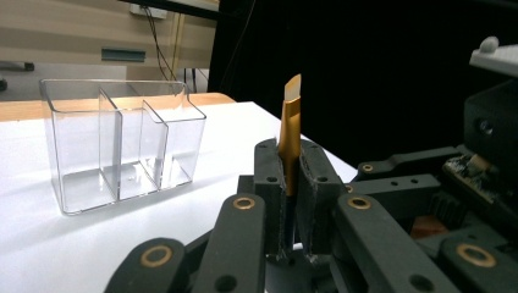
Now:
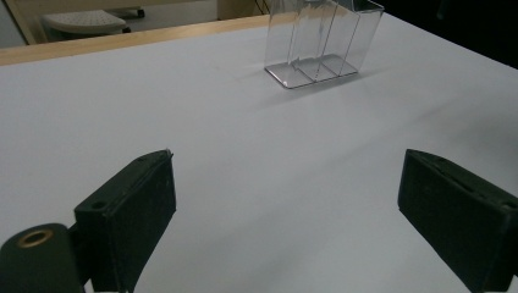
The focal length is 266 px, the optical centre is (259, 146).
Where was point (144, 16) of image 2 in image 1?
[33, 70]
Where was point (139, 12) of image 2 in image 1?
[27, 66]
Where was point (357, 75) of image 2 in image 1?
[188, 186]
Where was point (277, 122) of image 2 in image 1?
[1, 287]
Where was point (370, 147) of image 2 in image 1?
out of view
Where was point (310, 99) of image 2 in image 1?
[97, 231]
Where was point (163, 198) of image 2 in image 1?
on the gripper
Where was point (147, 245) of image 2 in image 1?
on the gripper
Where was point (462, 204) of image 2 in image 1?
on the gripper
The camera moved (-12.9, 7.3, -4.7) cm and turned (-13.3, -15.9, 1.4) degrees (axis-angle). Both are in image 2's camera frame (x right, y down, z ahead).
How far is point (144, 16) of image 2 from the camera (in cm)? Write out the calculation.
Match in image 1: (33, 70)
Lens distortion: small
With the camera's turn undone = (33, 70) rotated by (13.3, 15.9, -1.4) degrees = (123, 22)
Parallax in x = 123 − 144 = -21 px
Pixels from centre = 123 − 259 = -136 px
Depth = (focal length × move right − pixels from centre × move ahead) / parallax = (266 × (-12.9) − (-136) × (-4.7)) / (-21) = (-3431.4 − 639.2) / (-21) = -4070.6 / (-21) = 193.8 cm
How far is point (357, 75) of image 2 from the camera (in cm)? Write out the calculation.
Match in image 1: (188, 186)
Lens distortion: small
With the camera's turn undone = (188, 186) rotated by (13.3, 15.9, -1.4) degrees = (264, 124)
Parallax in x = 264 − 357 = -93 px
Pixels from centre = 264 − 259 = 5 px
Depth = (focal length × move right − pixels from centre × move ahead) / parallax = (266 × (-12.9) − 5 × (-4.7)) / (-93) = (-3431.4 − (-23.5)) / (-93) = -3407.9 / (-93) = 36.6 cm
